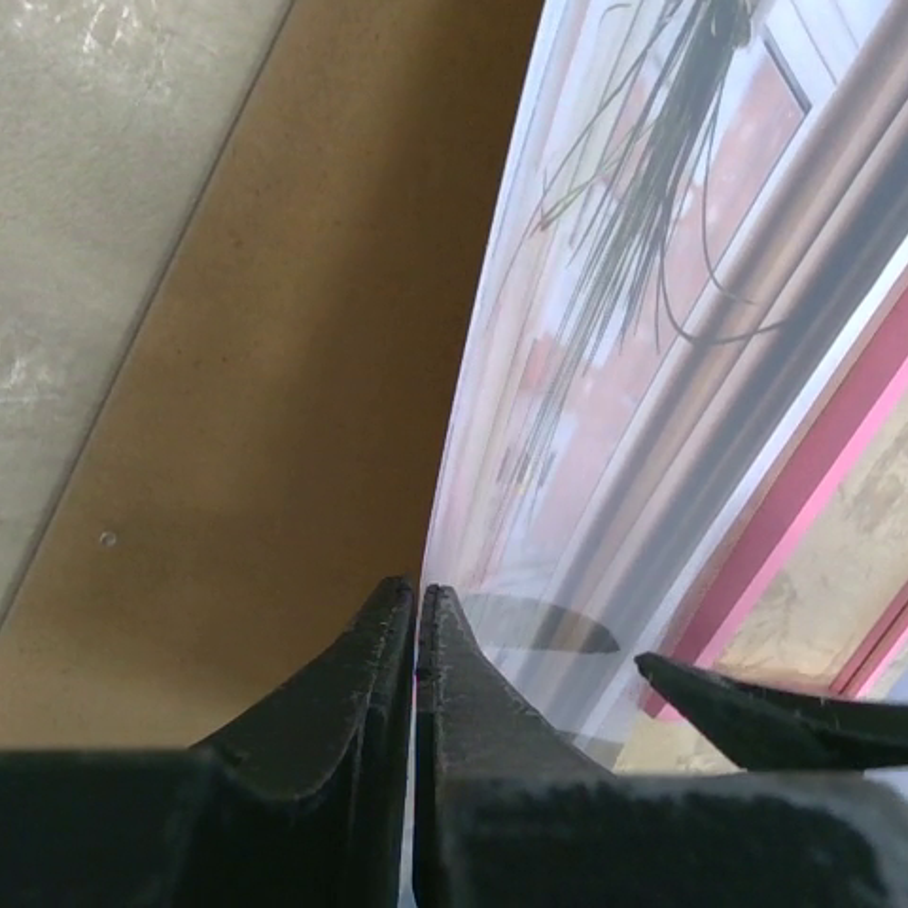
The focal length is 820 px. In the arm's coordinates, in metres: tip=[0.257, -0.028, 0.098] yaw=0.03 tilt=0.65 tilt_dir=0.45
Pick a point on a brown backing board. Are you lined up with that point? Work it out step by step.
Brown backing board: pixel (246, 500)
Where the gripper would land, going straight down: (243, 406)
Error right in the image ~ -0.002 m
Error up in the image ~ -0.029 m
Image right, in the arm's axes = (cos(yaw), sin(yaw)) = (cos(0.03), sin(0.03)) = (1.000, 0.030)
Image up, in the arm's axes = (-sin(yaw), cos(yaw)) = (-0.030, 1.000)
Move = error right * image right + error up * image up = -0.002 * (1.000, 0.030) + (-0.029) * (-0.030, 1.000) = (-0.001, -0.029) m
Goal = tip + move = (0.257, -0.028) + (-0.001, -0.029) = (0.256, -0.057) m
Distance to move = sqrt((-0.001)**2 + (-0.029)**2) = 0.029 m
Lined up (within 0.02 m)? 0.029 >= 0.02, so no
